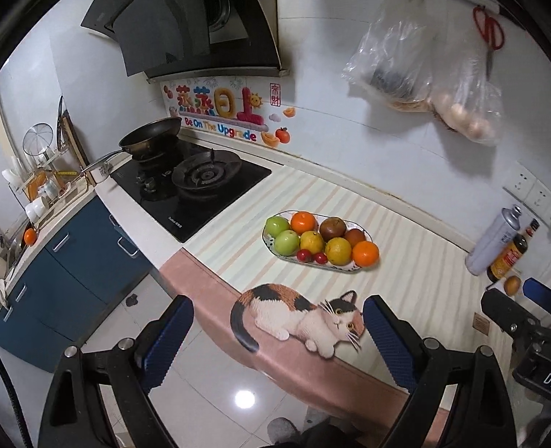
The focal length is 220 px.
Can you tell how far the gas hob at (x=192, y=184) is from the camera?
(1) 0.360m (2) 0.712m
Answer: 2
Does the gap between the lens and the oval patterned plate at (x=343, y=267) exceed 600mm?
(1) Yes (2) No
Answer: 2
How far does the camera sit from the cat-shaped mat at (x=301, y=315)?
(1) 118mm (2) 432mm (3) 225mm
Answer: 2
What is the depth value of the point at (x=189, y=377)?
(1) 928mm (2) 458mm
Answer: 1
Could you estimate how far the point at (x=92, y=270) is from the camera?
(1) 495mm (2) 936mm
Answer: 2
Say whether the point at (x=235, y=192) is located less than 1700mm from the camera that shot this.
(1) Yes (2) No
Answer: 1
